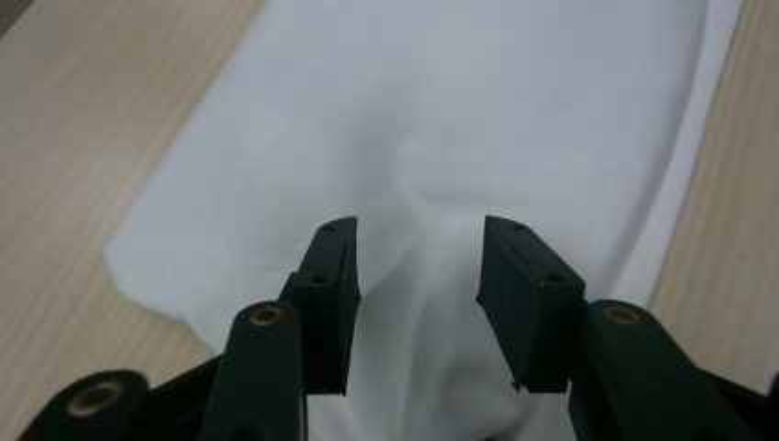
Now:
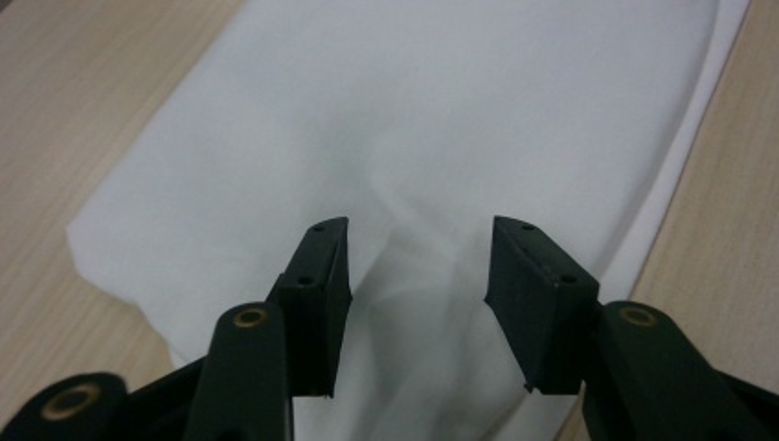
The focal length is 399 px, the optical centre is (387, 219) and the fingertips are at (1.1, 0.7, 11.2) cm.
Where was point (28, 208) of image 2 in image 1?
[59, 230]
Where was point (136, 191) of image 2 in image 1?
[173, 207]
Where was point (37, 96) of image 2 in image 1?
[54, 118]
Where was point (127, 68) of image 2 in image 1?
[145, 86]
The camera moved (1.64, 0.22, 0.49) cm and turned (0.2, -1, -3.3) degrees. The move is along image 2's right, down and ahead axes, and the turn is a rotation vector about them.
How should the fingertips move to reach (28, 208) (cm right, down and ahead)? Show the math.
Same point in image 1: (59, 230)
Lens distortion: small
With the camera's turn undone = (59, 230) rotated by (-0.2, 1, 3.3) degrees = (70, 213)
Parallax in x = 70 - 28 = 42 px
Pixels from centre = 70 - 387 = -317 px
Depth = (focal length * move right - pixels from centre * move ahead) / parallax = (399 * 1.64 - (-317) * 0.49) / 42 = (654.36 - (-155.33)) / 42 = 809.69 / 42 = 19.3 cm
Right of the camera ~ -17.6 cm
Down from the camera ~ -0.6 cm
Offset = (right, down, depth) - fingertips = (-17.6, -0.6, 19.3) - (1.1, 0.7, 11.2) = (-18.7, -1.3, 8.1) cm
Between the fingers? no
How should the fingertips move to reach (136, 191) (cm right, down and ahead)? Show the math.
Same point in image 1: (173, 207)
Lens distortion: small
With the camera's turn undone = (173, 207) rotated by (-0.2, 1, 3.3) degrees = (183, 197)
Parallax in x = 183 - 136 = 47 px
Pixels from centre = 183 - 387 = -204 px
Depth = (focal length * move right - pixels from centre * move ahead) / parallax = (399 * 1.64 - (-204) * 0.49) / 47 = (654.36 - (-99.96)) / 47 = 754.32 / 47 = 16.0 cm
Right of the camera ~ -10.2 cm
Down from the camera ~ -1.2 cm
Offset = (right, down, depth) - fingertips = (-10.2, -1.2, 16.0) - (1.1, 0.7, 11.2) = (-11.3, -1.9, 4.8) cm
Between the fingers? no
